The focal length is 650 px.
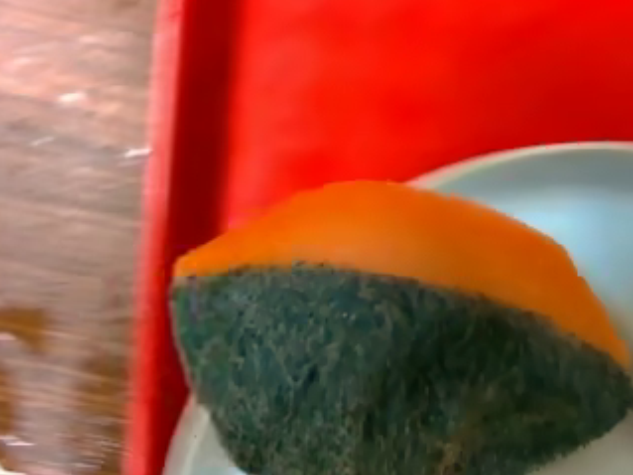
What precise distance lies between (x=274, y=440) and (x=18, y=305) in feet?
0.373

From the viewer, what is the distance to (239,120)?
0.157 meters

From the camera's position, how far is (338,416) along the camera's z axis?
0.233 feet

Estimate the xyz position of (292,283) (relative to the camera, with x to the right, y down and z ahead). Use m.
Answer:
(-0.003, 0.005, 0.076)

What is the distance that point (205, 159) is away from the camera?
0.156 m

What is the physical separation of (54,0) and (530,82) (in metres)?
0.116

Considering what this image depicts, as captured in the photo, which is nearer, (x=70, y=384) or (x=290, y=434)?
(x=290, y=434)

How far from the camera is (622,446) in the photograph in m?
0.152

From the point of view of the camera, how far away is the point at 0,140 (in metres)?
0.162

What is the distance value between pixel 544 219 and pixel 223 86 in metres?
0.082

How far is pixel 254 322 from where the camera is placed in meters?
0.077

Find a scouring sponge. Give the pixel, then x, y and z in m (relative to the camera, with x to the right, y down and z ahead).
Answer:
(395, 372), at (0.009, 0.015, 0.072)

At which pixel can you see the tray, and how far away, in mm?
[616, 14], 149 mm

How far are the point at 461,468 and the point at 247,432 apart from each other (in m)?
0.028

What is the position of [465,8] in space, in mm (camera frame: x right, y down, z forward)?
(35, -54, 152)

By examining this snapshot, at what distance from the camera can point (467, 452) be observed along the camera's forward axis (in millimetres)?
79

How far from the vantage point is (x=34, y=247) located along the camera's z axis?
163mm

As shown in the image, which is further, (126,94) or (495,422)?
(126,94)
